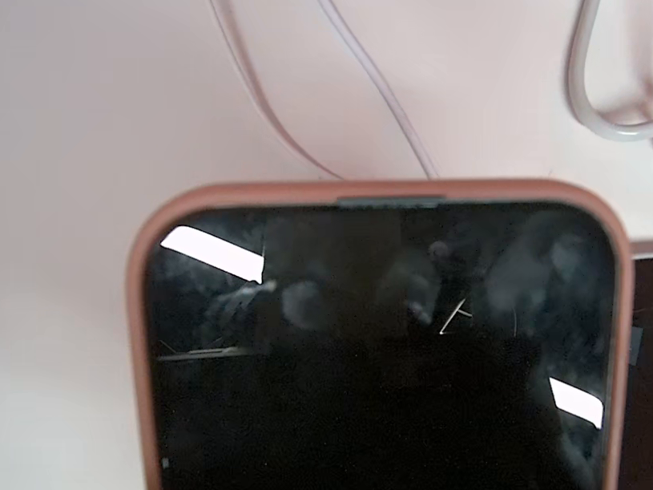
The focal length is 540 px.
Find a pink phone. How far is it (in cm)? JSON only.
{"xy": [381, 337], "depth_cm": 7.7}
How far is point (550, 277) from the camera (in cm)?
7.7
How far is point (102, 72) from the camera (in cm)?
20.2
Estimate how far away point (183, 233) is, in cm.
7.2
